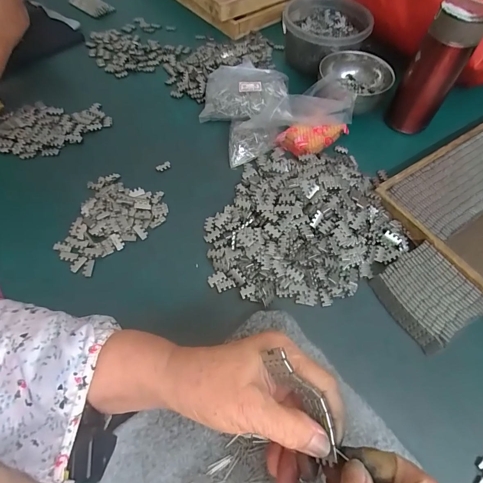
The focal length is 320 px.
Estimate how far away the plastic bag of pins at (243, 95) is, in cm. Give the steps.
Endpoints: (205, 92), (288, 88)
Real size ≈ 12.9 cm
Size in the image = √((288 − 205)² + (92 − 88)²) = 83 px
Distance = focal length × real size ÷ size in the image = 320 × 12.9 ÷ 83 = 49.7 cm
